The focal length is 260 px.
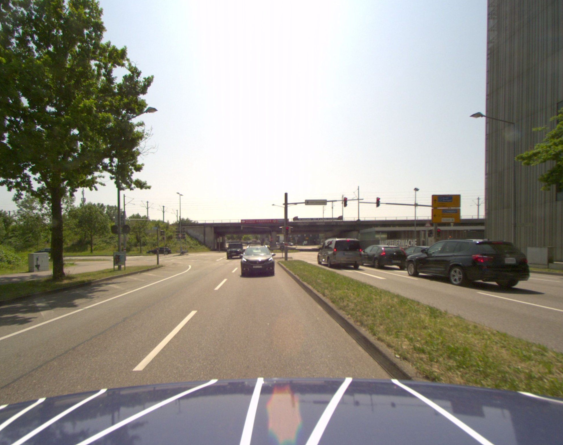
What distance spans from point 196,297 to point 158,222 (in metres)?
64.0

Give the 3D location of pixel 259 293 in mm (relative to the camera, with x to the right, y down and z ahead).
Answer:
(-791, 2447, 8770)

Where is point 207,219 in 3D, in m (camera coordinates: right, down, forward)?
(-19.43, -0.54, 66.13)

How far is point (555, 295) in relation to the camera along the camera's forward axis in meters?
8.81

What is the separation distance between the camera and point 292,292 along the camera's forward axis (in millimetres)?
8710

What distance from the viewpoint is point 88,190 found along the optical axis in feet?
53.1

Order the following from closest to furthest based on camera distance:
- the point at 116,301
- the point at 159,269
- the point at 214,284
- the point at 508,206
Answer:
1. the point at 116,301
2. the point at 214,284
3. the point at 159,269
4. the point at 508,206

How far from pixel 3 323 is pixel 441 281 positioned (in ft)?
48.6

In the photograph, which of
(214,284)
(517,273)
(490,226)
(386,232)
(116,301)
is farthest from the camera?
(386,232)

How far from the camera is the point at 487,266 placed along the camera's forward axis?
882 centimetres

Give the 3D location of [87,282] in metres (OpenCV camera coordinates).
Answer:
(-8.96, 2.75, 11.09)

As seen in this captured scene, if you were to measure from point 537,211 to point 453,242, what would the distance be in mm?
10564

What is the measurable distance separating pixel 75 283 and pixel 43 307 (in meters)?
4.14

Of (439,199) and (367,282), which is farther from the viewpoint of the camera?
(439,199)

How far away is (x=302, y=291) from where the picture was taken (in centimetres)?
871

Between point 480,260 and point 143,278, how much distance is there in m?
14.8

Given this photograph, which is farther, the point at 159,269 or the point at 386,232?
the point at 386,232

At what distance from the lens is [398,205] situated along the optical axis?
25.5 m

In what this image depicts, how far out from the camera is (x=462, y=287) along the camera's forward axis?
365 inches

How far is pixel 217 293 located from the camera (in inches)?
353

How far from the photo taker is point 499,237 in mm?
27661

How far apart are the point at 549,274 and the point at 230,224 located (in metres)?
57.9

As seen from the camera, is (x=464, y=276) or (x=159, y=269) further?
(x=159, y=269)
